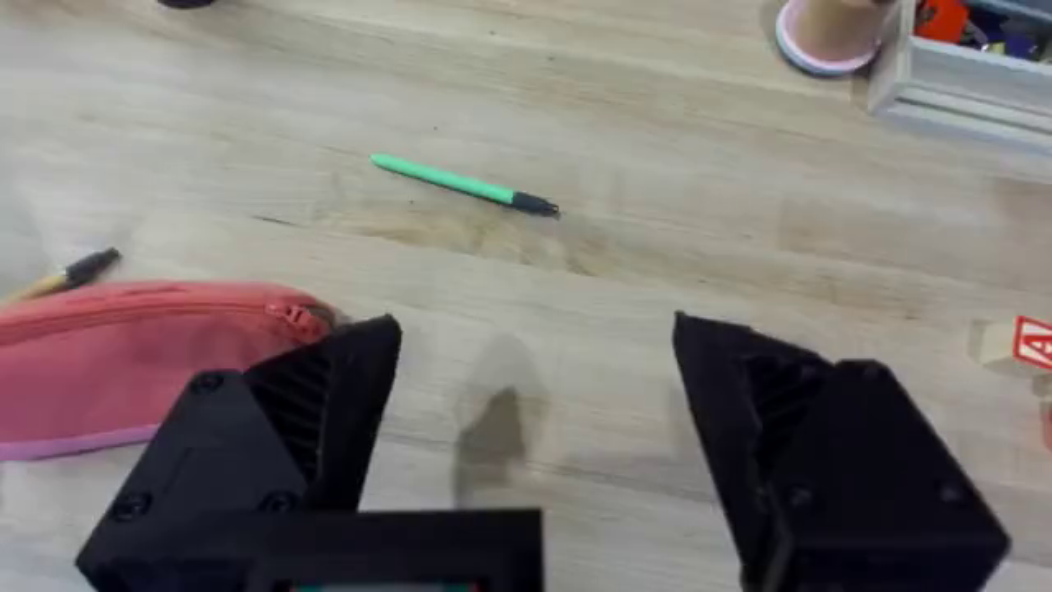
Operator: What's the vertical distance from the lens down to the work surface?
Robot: 40.3 centimeters
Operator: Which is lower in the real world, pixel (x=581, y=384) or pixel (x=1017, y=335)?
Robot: pixel (x=581, y=384)
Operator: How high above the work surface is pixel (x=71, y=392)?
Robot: 5.9 centimeters
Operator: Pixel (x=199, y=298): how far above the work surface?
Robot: 8.3 centimeters
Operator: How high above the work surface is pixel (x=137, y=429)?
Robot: 2.7 centimeters
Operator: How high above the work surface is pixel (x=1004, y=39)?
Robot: 2.8 centimeters
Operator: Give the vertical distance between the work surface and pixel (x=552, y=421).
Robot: 0.0 centimeters
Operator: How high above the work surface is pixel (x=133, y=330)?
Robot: 7.9 centimeters
